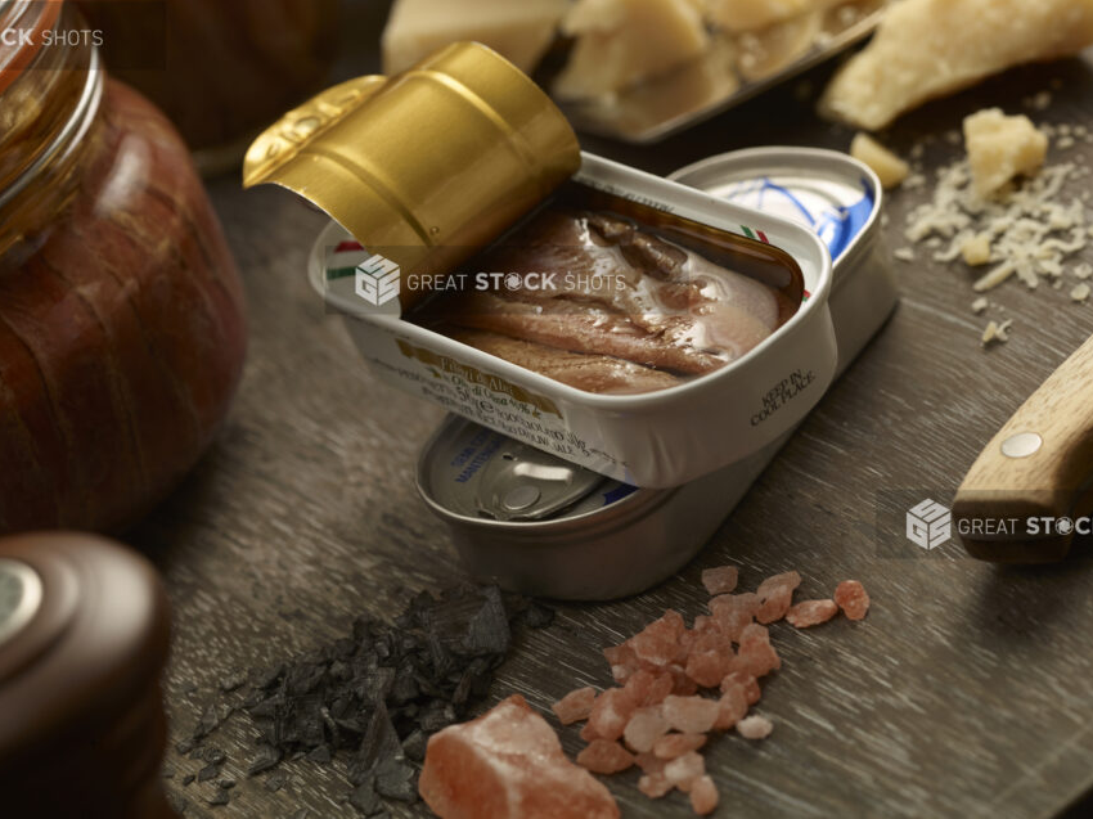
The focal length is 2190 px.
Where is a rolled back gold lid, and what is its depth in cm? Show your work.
Position in the image: (423, 157)
Endpoints: (242, 174), (576, 143)
Apparent size = sqrt((576 - 242)^2 + (174 - 143)^2) = 335 px
Physical size ≈ 5.8 cm
Depth = focal length * physical size / apparent size = 2190 * 5.8 / 335 = 37.9 cm
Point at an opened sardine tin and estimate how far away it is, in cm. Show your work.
Position in the image: (531, 170)
Endpoints: (289, 118), (790, 428)
Apparent size = sqrt((790 - 289)^2 + (428 - 118)^2) = 589 px
Physical size ≈ 10.1 cm
Depth = focal length * physical size / apparent size = 2190 * 10.1 / 589 = 37.6 cm
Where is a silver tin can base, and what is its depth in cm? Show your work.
Position in the image: (583, 527)
Endpoints: (422, 499), (715, 530)
Apparent size = sqrt((715 - 422)^2 + (530 - 499)^2) = 295 px
Physical size ≈ 5.0 cm
Depth = focal length * physical size / apparent size = 2190 * 5.0 / 295 = 37.1 cm
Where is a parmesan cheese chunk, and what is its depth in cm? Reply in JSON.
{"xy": [974, 32], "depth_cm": 45.3}
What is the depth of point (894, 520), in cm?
37.1
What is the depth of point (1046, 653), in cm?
34.2
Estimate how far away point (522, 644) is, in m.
0.370
